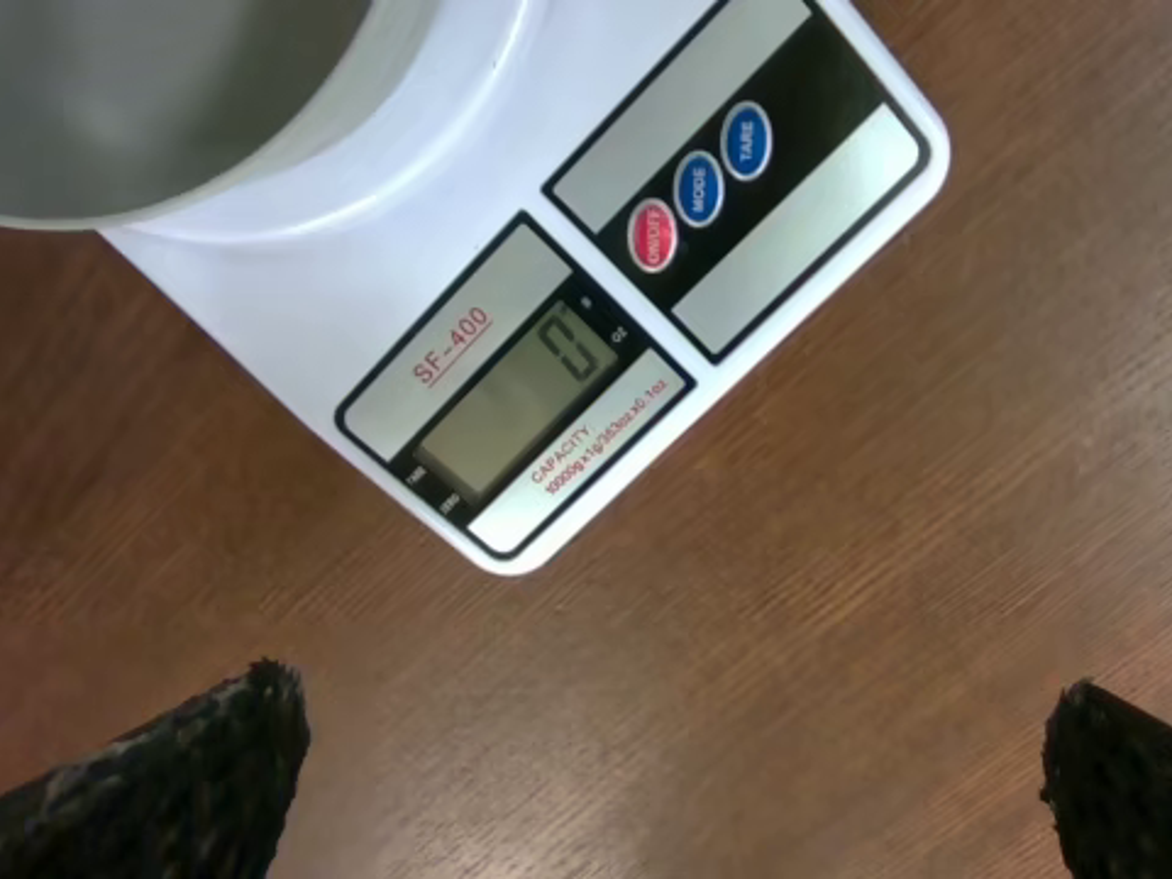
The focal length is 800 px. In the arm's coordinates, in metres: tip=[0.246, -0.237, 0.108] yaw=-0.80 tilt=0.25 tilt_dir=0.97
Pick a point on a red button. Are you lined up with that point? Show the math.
Red button: pixel (653, 228)
Going straight down, the gripper lands at: (709, 476)
Offset right in the image ≈ -0.012 m
Offset up in the image ≈ 0.062 m
Image right, in the arm's axes = (cos(yaw), sin(yaw)) = (cos(-0.80), sin(-0.80)) = (0.697, -0.717)
Image up, in the arm's axes = (-sin(yaw), cos(yaw)) = (0.717, 0.697)
Move = offset right × image right + offset up × image up = -0.012 × (0.697, -0.717) + 0.062 × (0.717, 0.697) = (0.036, 0.052) m
New position = tip + move = (0.246, -0.237) + (0.036, 0.052) = (0.282, -0.185) m
Length of the move = √(0.036² + 0.052²) = 0.063 m
Lined up (within 0.02 m)? 0.063 ≥ 0.02, so no
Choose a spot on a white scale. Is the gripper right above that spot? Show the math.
White scale: pixel (501, 284)
Going straight down, the gripper lands at: (709, 476)
Offset right in the image ≈ -0.047 m
Offset up in the image ≈ 0.050 m
Image right, in the arm's axes = (cos(yaw), sin(yaw)) = (cos(-0.80), sin(-0.80)) = (0.697, -0.717)
Image up, in the arm's axes = (-sin(yaw), cos(yaw)) = (0.717, 0.697)
Move = offset right × image right + offset up × image up = -0.047 × (0.697, -0.717) + 0.050 × (0.717, 0.697) = (0.003, 0.069) m
New position = tip + move = (0.246, -0.237) + (0.003, 0.069) = (0.249, -0.168) m
Length of the move = √(0.003² + 0.069²) = 0.069 m
Lined up (within 0.02 m)? 0.069 ≥ 0.02, so no
